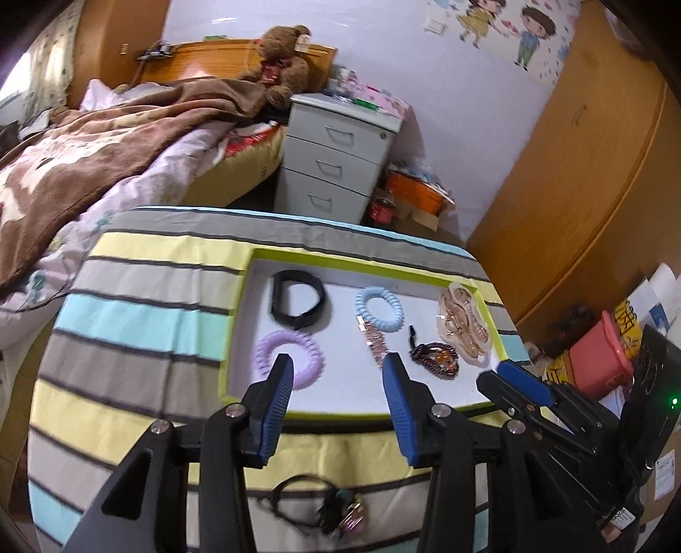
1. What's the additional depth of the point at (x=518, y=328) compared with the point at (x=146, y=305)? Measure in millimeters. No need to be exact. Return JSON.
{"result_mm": 509}
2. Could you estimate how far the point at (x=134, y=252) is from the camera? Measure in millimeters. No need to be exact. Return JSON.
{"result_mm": 230}
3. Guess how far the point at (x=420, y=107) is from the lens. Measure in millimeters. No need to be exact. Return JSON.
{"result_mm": 1002}
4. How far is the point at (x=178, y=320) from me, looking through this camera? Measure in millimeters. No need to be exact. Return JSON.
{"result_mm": 201}
